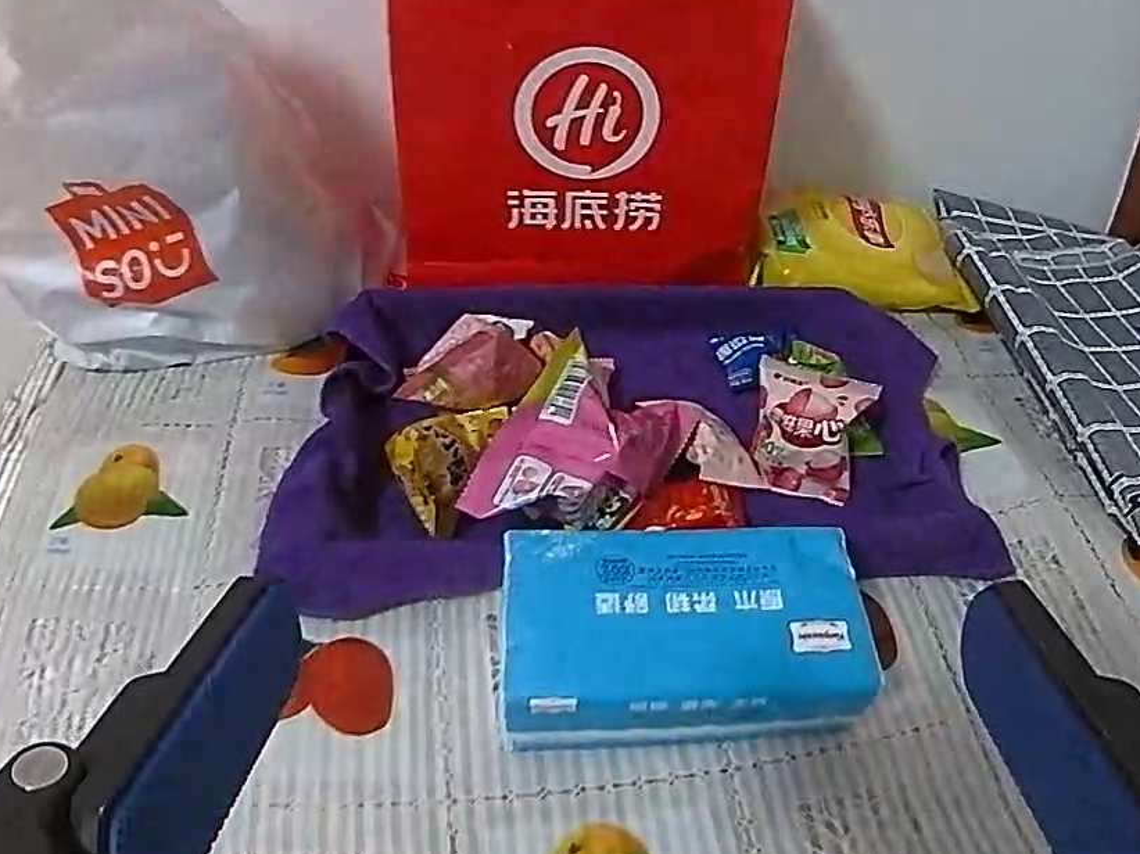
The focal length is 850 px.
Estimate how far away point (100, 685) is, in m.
0.328
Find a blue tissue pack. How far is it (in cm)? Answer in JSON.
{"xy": [627, 635], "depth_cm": 32.4}
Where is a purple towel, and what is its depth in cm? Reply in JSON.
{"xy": [341, 535], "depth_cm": 38.0}
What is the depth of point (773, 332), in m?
0.556
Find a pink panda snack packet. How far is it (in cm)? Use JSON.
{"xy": [812, 411], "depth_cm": 45.1}
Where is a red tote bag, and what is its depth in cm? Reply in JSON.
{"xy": [588, 53], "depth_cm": 45.4}
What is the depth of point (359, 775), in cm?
31.8
